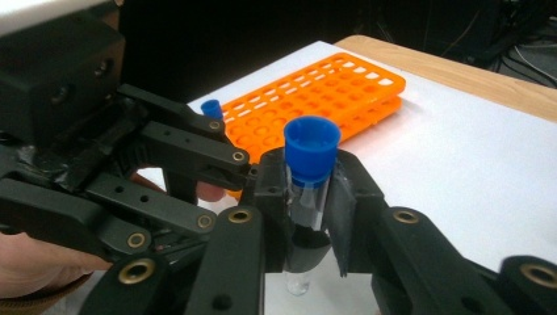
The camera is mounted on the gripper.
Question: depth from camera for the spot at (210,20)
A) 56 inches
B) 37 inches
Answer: B) 37 inches

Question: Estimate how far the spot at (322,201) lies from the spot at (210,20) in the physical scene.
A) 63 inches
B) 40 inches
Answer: B) 40 inches

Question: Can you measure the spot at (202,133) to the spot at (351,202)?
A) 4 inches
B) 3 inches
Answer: A) 4 inches

